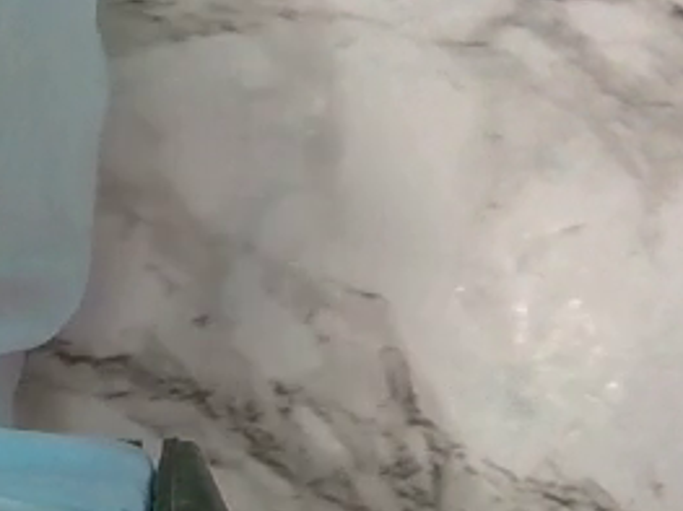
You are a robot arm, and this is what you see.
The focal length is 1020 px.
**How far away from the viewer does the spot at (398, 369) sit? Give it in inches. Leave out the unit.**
10.4

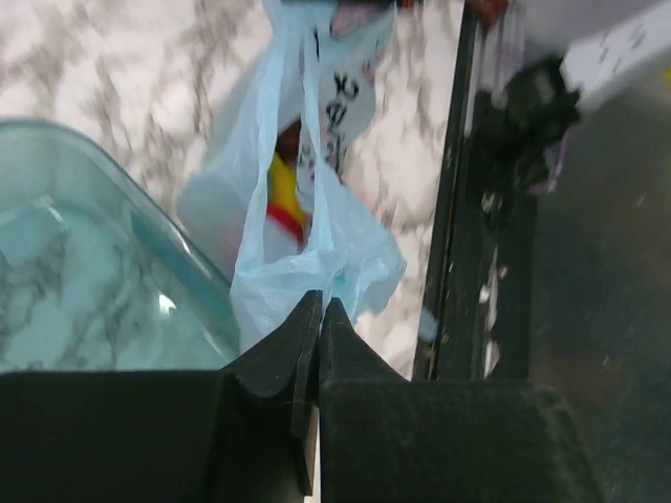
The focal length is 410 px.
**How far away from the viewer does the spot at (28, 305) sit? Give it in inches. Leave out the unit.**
14.3

